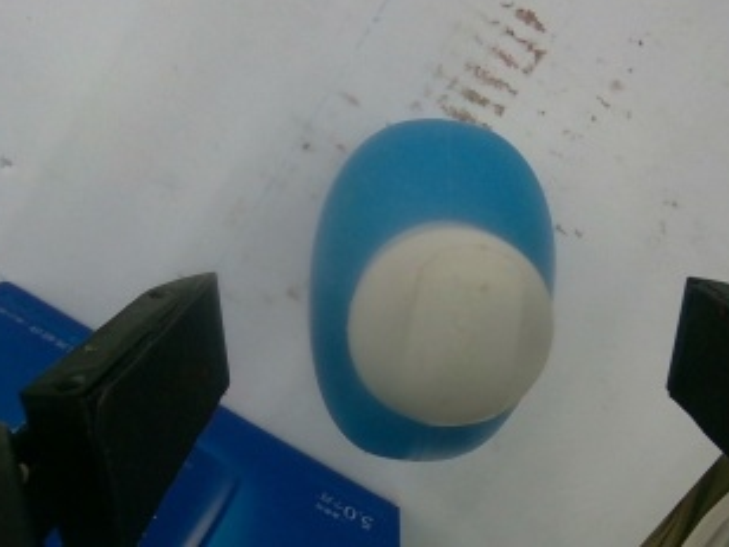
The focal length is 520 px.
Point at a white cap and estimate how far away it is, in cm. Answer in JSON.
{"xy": [436, 290], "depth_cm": 7.3}
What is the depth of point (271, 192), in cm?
26.4
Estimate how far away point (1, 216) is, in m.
0.259
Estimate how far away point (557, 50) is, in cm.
26.0
